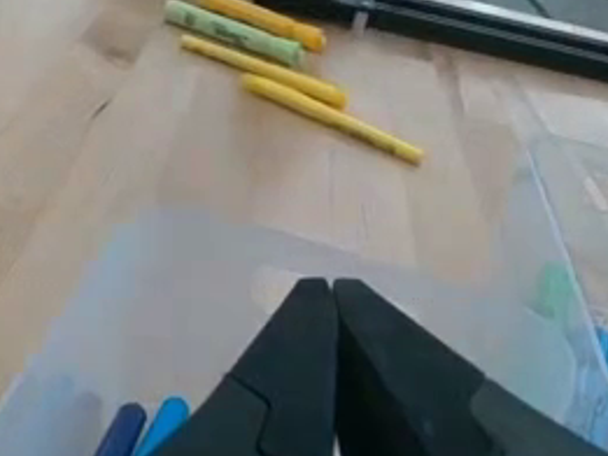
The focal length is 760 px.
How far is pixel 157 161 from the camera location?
0.429 meters

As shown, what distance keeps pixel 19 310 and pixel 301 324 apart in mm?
248

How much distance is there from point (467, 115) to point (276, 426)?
0.555 m

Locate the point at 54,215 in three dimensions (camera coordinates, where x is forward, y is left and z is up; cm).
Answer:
(36.3, 12.4, 0.6)

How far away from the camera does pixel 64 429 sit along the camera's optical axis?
0.265m

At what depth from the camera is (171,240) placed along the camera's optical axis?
364 mm

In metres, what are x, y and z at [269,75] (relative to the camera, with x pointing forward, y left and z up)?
(0.551, 0.027, 0.113)

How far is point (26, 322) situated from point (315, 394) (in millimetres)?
258

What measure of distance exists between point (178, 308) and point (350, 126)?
227 millimetres

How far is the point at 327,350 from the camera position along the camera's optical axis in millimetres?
81

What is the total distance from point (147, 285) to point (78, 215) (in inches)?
2.48

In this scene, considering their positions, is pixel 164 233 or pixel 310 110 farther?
pixel 310 110

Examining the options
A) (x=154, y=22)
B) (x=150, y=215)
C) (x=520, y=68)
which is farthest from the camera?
(x=520, y=68)

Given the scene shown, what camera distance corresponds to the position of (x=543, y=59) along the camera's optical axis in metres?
0.736

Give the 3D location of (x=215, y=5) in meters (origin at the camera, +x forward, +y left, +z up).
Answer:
(0.622, 0.076, 0.187)

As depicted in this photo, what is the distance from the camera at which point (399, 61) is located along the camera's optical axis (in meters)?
0.660

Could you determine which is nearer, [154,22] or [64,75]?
[64,75]

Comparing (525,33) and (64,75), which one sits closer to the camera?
(64,75)

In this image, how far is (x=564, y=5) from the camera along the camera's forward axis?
344.0 centimetres

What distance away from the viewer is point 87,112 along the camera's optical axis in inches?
17.91

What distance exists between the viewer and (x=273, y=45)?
586mm

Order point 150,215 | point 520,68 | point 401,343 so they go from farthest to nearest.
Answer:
point 520,68, point 150,215, point 401,343

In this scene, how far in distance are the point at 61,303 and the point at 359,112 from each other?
30.0cm
